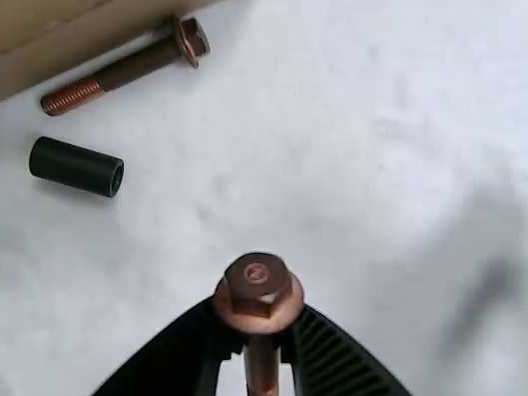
Operator: How wide is the black sleeve at pixel (76, 166), for grasping purposes, in mm?
Robot: 18
Operator: Depth comparison between the black sleeve at pixel (76, 166) and the copper bolt at pixel (258, 292): which is farther?
Robot: black sleeve
